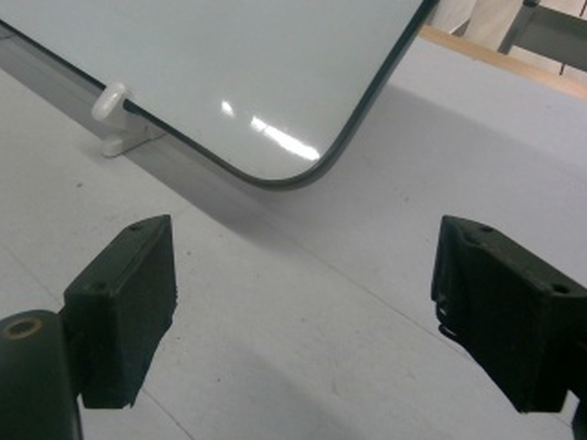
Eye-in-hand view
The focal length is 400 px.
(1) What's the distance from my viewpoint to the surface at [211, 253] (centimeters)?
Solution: Roughly 18.3cm.
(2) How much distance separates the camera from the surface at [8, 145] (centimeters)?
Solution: Looks like 20.9cm.
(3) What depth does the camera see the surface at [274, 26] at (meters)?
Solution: 0.185m.
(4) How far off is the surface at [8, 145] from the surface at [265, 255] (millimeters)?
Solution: About 156mm, straight-line.
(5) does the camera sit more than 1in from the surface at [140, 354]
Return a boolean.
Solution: True
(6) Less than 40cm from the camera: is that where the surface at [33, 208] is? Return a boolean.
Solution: True
